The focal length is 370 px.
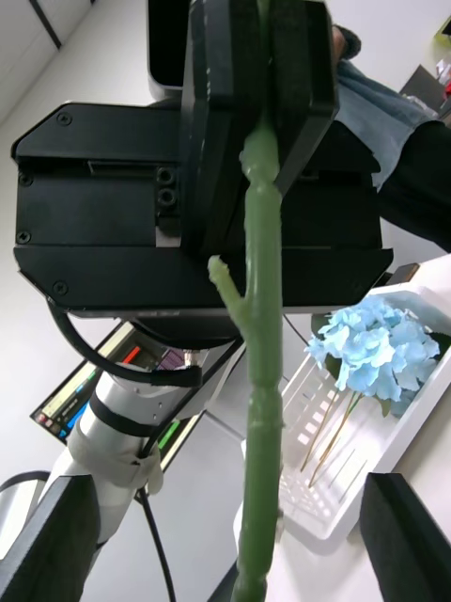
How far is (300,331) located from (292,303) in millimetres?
2196

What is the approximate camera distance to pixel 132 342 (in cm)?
193.3

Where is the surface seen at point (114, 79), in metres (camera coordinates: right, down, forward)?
(-0.643, -1.345, 2.208)

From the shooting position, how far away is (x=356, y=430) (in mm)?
606

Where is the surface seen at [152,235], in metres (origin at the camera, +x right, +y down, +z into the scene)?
(-0.021, -0.020, 0.111)

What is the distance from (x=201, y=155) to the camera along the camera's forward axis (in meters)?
0.066

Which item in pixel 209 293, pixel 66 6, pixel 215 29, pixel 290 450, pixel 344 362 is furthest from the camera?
pixel 66 6

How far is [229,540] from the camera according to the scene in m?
2.268

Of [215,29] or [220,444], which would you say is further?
[220,444]

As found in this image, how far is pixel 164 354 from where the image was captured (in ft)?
6.263

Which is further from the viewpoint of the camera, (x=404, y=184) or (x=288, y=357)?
(x=288, y=357)

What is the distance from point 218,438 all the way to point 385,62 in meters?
2.510

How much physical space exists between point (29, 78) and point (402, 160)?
218.4cm

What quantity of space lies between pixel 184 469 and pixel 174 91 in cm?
236.0

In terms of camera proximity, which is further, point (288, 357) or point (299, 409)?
point (288, 357)

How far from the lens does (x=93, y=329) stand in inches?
87.27

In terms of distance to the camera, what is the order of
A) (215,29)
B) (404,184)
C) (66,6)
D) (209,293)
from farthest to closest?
(66,6), (404,184), (209,293), (215,29)

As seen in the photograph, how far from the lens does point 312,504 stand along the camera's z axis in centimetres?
56.6

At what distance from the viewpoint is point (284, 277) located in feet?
0.382

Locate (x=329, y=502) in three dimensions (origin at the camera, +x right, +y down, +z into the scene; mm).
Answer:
(161, 298, 544)

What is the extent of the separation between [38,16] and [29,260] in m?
2.590

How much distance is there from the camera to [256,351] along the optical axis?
0.205 feet

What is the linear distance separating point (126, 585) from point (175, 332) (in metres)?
2.687
